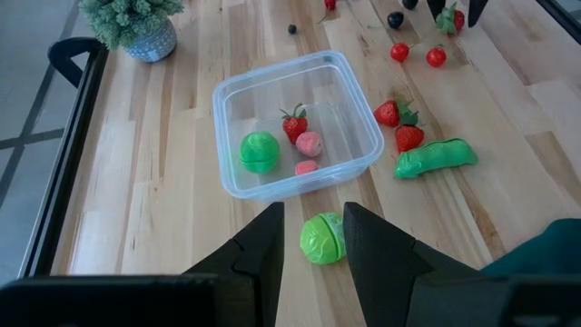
(1) Is the green pod @ 447,153 on the gripper's right or left side?
Solution: Right.
(2) What's the left/right, up/down, in/out move that gets the jaws onto the green ball @ 321,234?
Solution: Right by 0.018 m, down by 0.108 m, forward by 0.155 m.
(3) How far ahead of the fingertips, along the approach axis, is the strawberry @ 295,123?
Solution: About 0.260 m.
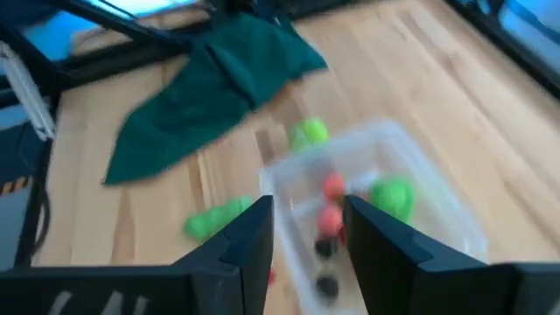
(4) Is the dark round berry @ 327,244 on the gripper's right or left side?
Solution: Right.
(5) How far ahead of the fingertips, along the approach axis, is the bright green rounded toy vegetable @ 391,193?
Solution: About 0.165 m.
